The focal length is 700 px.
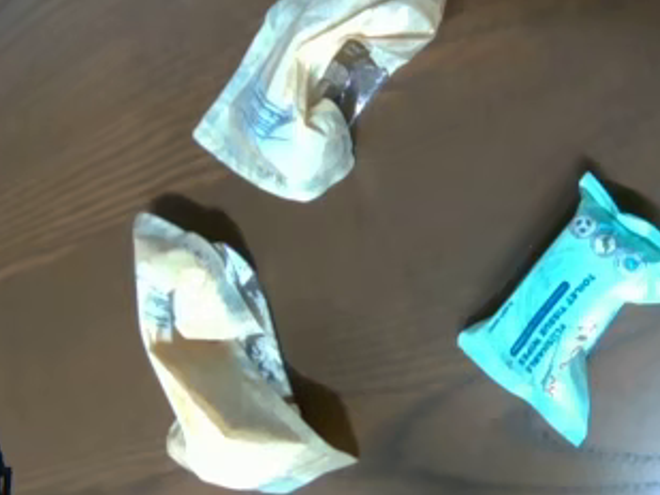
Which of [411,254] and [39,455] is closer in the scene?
[411,254]

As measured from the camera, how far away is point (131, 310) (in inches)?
21.28

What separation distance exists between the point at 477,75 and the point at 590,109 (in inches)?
2.76

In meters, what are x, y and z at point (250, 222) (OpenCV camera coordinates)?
(-0.056, -0.018, 0.492)

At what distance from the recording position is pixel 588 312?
0.35 metres

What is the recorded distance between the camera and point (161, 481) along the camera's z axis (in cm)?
52.8

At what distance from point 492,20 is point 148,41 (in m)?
0.27

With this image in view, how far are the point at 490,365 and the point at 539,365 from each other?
0.04 m

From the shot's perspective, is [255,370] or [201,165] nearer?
[255,370]

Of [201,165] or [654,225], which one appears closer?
[654,225]

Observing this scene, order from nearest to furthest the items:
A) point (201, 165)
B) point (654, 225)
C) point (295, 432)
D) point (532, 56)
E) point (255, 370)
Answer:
point (654, 225), point (532, 56), point (295, 432), point (255, 370), point (201, 165)

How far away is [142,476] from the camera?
21.11 inches

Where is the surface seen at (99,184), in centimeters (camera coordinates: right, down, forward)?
(-18.5, -5.1, 55.5)

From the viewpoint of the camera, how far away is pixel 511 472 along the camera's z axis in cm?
41.2

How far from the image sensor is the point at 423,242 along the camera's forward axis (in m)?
0.43

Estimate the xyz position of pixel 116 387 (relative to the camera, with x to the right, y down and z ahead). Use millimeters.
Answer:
(-167, 109, 547)

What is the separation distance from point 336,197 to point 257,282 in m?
0.08

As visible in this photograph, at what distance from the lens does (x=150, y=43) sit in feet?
1.75

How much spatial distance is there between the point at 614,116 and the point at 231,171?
0.26 m

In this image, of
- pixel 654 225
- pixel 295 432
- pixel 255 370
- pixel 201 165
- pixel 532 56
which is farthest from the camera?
pixel 201 165

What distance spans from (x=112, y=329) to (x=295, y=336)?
16.5 cm

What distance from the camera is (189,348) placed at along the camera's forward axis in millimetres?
463

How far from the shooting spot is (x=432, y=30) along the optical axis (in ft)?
1.24
